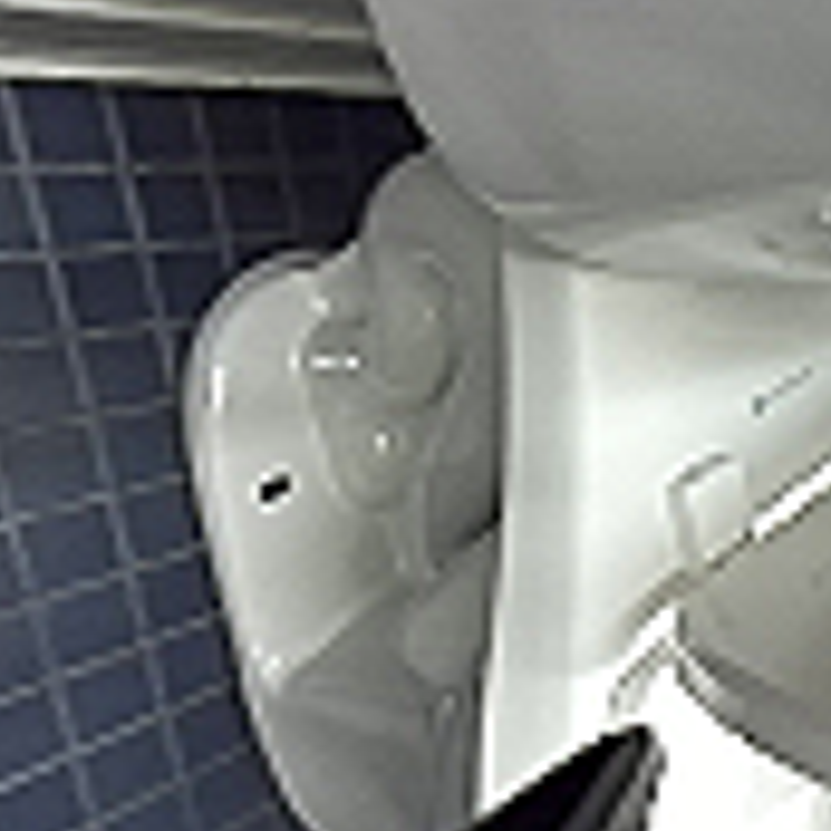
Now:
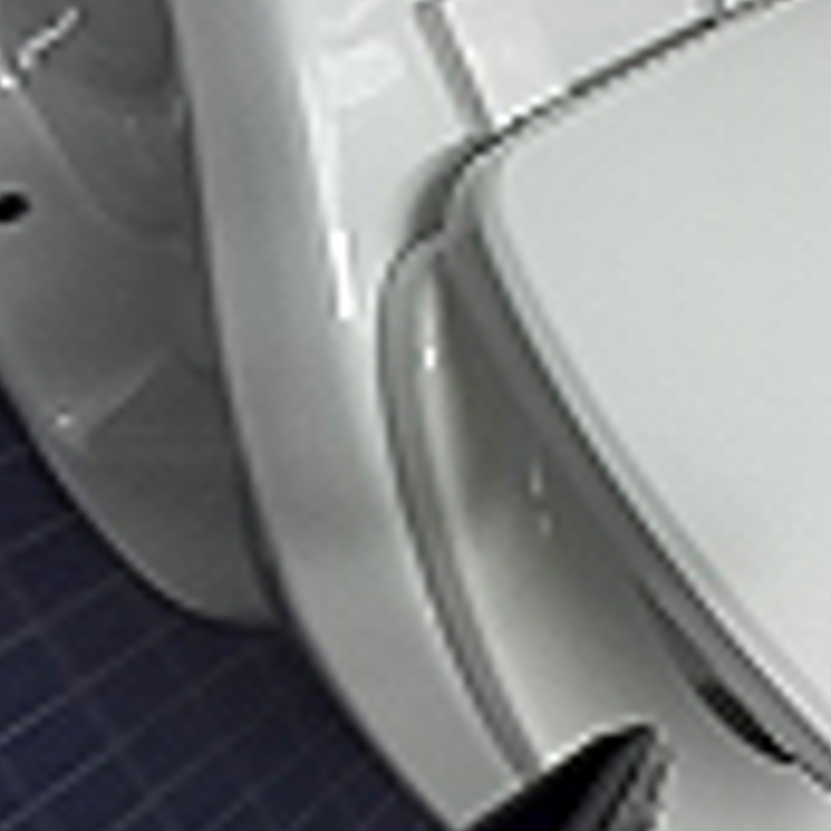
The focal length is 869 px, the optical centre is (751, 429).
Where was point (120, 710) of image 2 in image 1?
out of view
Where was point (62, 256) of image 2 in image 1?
[303, 528]
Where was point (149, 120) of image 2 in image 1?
[397, 434]
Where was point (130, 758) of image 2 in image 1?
out of view
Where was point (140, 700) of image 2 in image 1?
out of view
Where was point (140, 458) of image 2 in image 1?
[325, 710]
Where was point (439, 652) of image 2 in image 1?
out of view
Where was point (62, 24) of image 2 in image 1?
[352, 358]
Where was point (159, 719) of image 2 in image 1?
out of view
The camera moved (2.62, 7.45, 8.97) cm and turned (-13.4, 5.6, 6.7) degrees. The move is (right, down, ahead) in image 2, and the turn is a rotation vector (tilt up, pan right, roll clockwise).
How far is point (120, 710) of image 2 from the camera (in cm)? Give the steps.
Match in image 1: out of view, so can't triangulate
Depth by eye ~ 59.1 cm
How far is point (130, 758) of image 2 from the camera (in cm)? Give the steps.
Match in image 1: out of view, so can't triangulate
Depth by eye ~ 59.7 cm
